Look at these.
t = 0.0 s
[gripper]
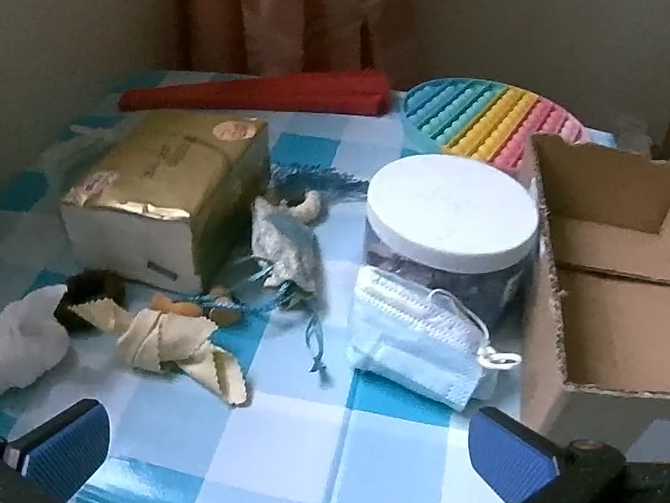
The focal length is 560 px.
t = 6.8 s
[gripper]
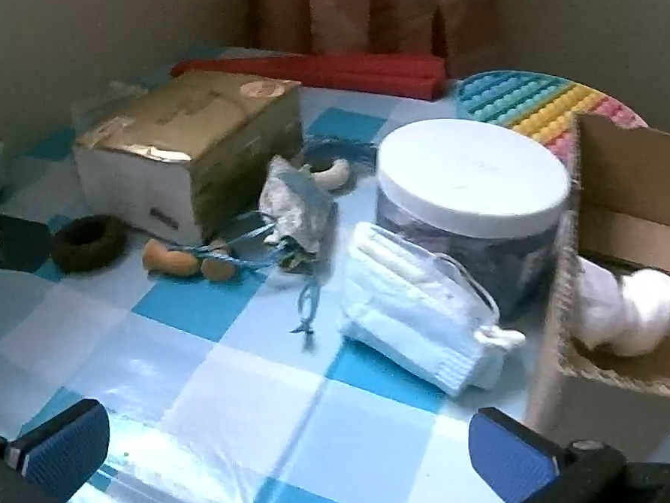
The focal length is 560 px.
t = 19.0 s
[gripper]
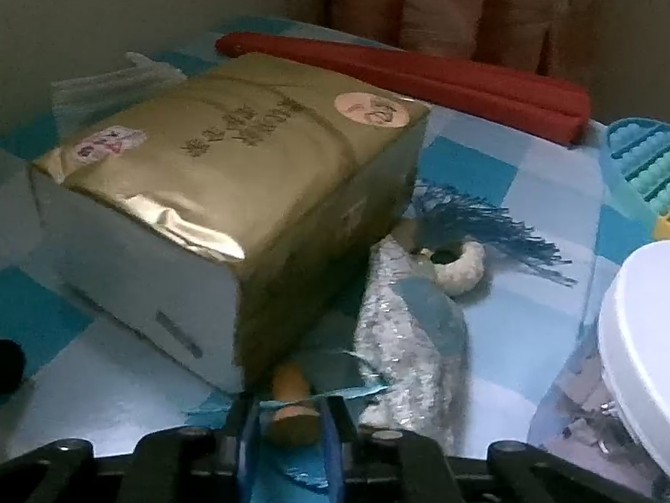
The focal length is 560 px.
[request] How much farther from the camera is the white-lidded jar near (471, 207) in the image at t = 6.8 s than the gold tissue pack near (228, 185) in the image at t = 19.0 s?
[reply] 0.066 m
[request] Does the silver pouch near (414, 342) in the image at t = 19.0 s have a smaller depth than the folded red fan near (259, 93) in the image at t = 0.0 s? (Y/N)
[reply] Y
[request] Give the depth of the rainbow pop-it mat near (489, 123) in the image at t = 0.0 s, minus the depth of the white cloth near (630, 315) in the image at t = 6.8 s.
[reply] 0.287 m
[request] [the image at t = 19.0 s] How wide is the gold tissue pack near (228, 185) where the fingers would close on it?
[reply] 0.105 m
